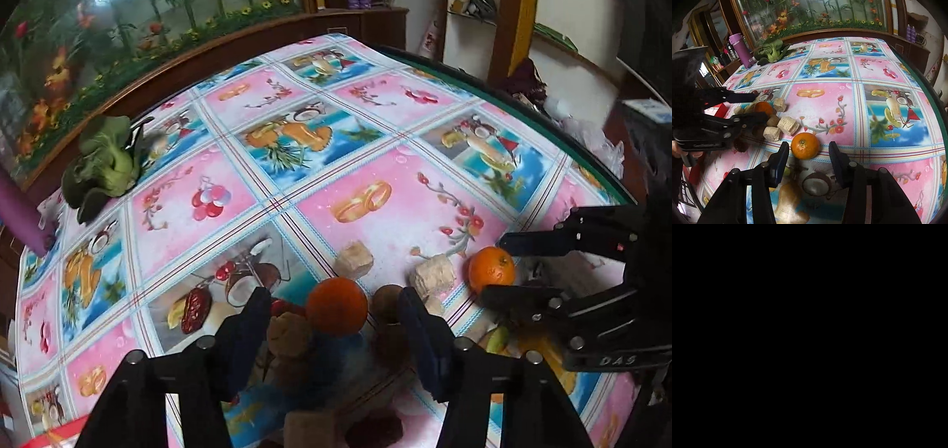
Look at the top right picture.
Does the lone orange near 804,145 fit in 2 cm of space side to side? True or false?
false
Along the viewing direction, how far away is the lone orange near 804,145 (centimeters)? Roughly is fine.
~11 cm
